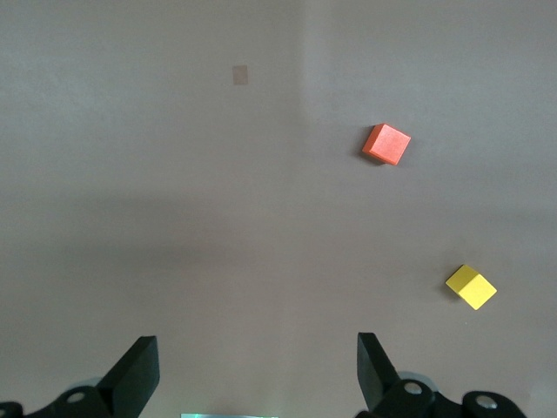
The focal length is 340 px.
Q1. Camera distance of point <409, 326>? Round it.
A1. 0.63m.

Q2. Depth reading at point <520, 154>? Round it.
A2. 0.57m.

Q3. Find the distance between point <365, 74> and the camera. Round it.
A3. 0.54m.

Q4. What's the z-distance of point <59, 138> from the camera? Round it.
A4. 0.55m.

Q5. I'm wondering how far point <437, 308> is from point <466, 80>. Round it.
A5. 0.40m.

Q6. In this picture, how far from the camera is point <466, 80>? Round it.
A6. 0.55m.

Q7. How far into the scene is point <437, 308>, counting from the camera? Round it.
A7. 0.63m.

